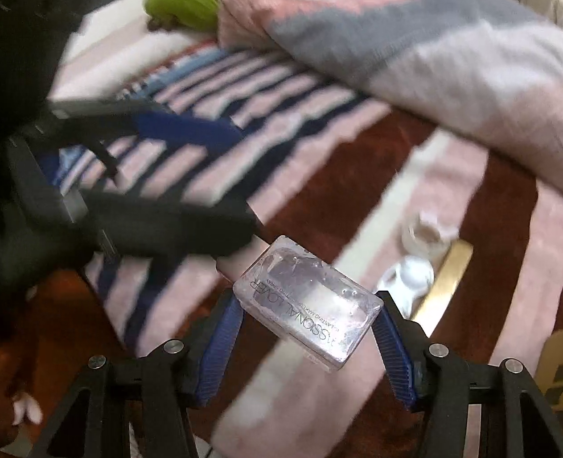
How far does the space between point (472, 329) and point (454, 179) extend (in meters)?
0.154

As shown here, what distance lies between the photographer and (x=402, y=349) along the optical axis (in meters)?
0.076

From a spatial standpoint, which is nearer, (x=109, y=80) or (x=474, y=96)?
(x=474, y=96)

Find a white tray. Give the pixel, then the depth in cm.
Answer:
[408,275], 19.2 cm

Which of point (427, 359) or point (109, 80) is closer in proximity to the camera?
point (427, 359)

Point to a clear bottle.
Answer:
(307, 304)

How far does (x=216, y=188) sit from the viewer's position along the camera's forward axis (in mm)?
285

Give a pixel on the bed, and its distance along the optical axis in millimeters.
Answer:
(495, 206), 216 millimeters

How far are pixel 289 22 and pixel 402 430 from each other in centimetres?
57.6

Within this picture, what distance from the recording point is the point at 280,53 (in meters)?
0.504

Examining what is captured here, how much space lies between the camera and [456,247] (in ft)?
0.623

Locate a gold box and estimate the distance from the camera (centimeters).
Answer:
[445, 278], 18.2 centimeters

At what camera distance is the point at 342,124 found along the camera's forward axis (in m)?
0.320

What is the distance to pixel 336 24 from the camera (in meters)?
0.354

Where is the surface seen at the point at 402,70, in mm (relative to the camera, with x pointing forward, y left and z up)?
(300, -160, 215)

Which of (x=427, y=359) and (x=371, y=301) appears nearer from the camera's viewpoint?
(x=427, y=359)

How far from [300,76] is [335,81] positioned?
0.065 meters

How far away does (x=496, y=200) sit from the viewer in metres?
0.220

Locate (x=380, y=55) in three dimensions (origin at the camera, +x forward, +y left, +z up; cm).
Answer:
(31.4, -13.5, 24.5)

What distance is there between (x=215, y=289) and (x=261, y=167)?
0.458 ft

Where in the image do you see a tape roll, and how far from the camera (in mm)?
(426, 233), 204 mm

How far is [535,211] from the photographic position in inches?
7.95
